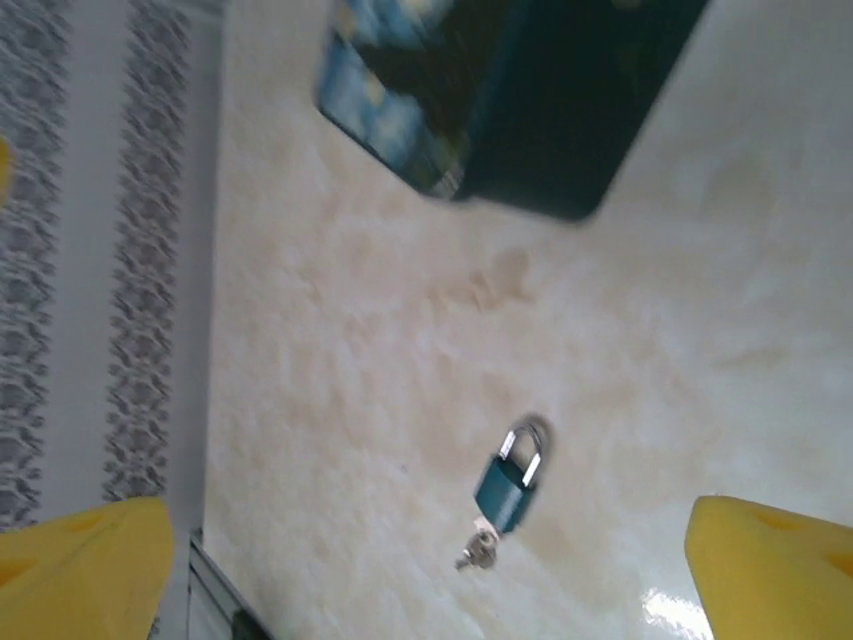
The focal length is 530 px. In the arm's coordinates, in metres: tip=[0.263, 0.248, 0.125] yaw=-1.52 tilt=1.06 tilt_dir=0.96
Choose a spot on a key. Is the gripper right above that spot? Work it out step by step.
Key: at (479, 547)
Where the gripper would land: (736, 462)
Error right in the picture ≈ -0.119 m
Error up in the picture ≈ -0.052 m
Picture right, in the arm's axes = (cos(yaw), sin(yaw)) = (cos(-1.52), sin(-1.52)) = (0.051, -0.999)
Picture up, in the arm's axes = (-sin(yaw), cos(yaw)) = (0.999, 0.051)
Move = error right * picture right + error up * picture up = -0.119 * (0.051, -0.999) + (-0.052) * (0.999, 0.051) = (-0.058, 0.116) m
New position = tip + move = (0.263, 0.248) + (-0.058, 0.116) = (0.205, 0.364) m
Distance to move = sqrt((-0.058)^2 + 0.116^2) = 0.130 m
Lined up (within 0.02 m)? 0.130 >= 0.02, so no
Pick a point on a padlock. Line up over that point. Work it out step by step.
Padlock: at (509, 484)
Where the gripper would land: (736, 462)
Error right in the picture ≈ -0.088 m
Error up in the picture ≈ -0.018 m
Picture right, in the arm's axes = (cos(yaw), sin(yaw)) = (cos(-1.52), sin(-1.52)) = (0.051, -0.999)
Picture up, in the arm's axes = (-sin(yaw), cos(yaw)) = (0.999, 0.051)
Move = error right * picture right + error up * picture up = -0.088 * (0.051, -0.999) + (-0.018) * (0.999, 0.051) = (-0.022, 0.087) m
New position = tip + move = (0.263, 0.248) + (-0.022, 0.087) = (0.241, 0.335) m
Distance to move = sqrt((-0.022)^2 + 0.087^2) = 0.090 m
Already lined up (within 0.02 m)? 0.090 >= 0.02, so no
